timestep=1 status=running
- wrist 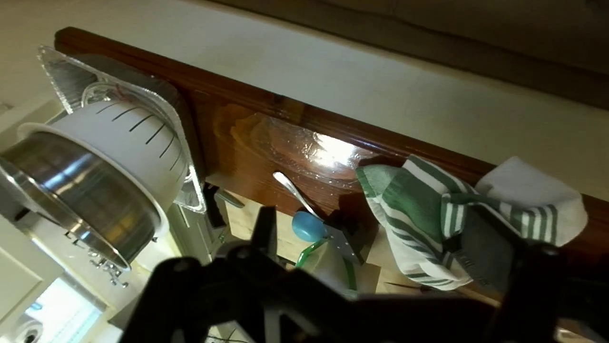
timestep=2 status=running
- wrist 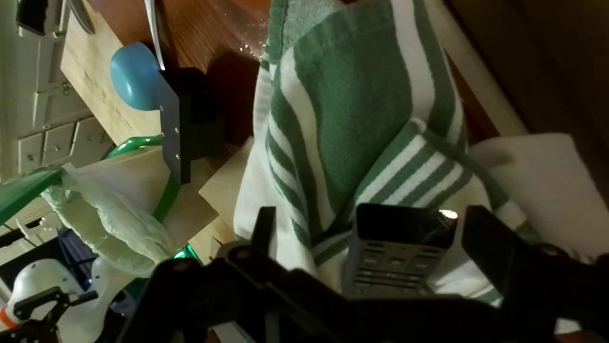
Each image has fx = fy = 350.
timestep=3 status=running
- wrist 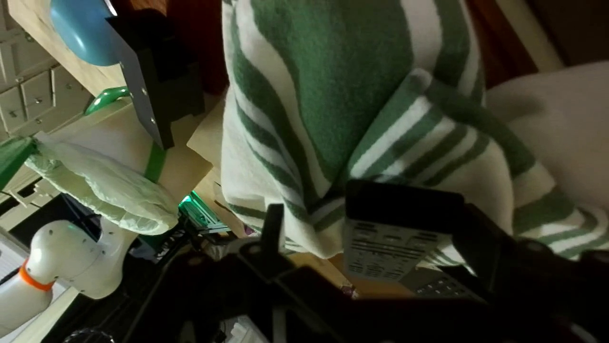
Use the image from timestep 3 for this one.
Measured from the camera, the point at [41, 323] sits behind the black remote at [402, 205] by 130.6 centimetres.
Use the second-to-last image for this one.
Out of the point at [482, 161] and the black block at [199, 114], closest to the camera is the point at [482, 161].
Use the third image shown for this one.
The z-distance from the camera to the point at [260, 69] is 14.7 centimetres.
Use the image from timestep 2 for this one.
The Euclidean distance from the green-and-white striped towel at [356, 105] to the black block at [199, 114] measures 18.5 centimetres.
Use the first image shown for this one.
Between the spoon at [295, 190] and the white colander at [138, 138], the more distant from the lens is the spoon.
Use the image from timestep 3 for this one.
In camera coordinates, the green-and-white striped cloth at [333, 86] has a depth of 14.0 centimetres.
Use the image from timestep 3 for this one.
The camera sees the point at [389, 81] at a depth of 13.5 centimetres.
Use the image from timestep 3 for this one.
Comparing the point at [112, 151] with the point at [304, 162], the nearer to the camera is the point at [304, 162].
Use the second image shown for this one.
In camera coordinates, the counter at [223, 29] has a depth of 29.3 centimetres.
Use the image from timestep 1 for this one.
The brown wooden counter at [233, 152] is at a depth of 62.6 centimetres.
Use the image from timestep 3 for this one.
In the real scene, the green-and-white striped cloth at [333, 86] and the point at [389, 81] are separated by 2.2 centimetres, point to point.
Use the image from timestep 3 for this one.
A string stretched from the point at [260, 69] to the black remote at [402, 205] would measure 8.1 centimetres.
